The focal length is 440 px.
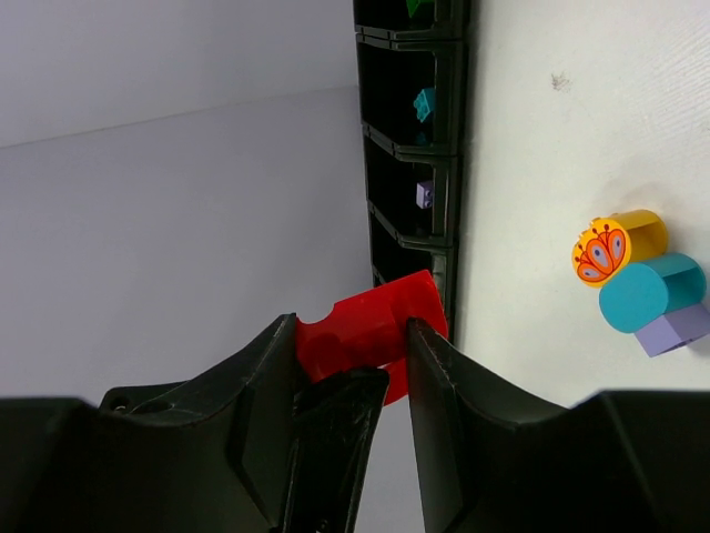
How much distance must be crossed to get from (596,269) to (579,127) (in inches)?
4.55

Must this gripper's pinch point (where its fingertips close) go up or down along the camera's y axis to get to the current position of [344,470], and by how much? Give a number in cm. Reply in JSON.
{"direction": "down", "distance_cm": 5.0}

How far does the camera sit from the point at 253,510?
8.8 centimetres

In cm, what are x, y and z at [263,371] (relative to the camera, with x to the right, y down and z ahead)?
(-2.0, 2.4, 9.8)

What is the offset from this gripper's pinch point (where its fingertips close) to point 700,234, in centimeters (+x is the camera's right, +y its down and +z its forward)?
(21.9, -3.9, 12.2)

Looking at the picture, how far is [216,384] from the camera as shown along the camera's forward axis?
0.088m

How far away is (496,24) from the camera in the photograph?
41.1 centimetres

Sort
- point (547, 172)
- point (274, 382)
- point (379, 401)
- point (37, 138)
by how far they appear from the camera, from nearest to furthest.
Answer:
point (274, 382), point (379, 401), point (547, 172), point (37, 138)

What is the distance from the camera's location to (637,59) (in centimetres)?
28.4

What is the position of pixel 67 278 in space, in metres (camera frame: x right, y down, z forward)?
(-0.487, 0.023, 0.742)

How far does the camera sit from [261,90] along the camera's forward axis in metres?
0.820

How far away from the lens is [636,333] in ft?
0.979

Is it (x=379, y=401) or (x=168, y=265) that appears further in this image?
(x=168, y=265)

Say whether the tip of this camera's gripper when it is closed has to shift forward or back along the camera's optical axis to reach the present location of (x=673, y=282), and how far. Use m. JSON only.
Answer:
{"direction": "forward", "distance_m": 0.122}

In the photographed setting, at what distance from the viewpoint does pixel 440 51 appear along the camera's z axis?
441mm

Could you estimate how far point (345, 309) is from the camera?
0.468 ft

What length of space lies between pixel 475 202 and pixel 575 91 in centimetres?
19.9

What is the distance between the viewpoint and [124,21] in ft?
1.842

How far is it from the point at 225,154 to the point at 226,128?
0.175ft

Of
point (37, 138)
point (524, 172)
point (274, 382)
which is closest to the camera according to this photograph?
point (274, 382)

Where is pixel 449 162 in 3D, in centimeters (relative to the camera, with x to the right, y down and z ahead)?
(11.4, -11.7, 50.3)

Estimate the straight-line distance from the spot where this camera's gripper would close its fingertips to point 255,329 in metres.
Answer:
0.669

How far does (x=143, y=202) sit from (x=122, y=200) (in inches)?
1.42

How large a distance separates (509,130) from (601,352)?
225 mm

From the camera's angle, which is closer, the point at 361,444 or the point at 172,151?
the point at 361,444

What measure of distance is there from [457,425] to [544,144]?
37.3cm

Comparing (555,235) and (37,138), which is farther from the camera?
(37,138)
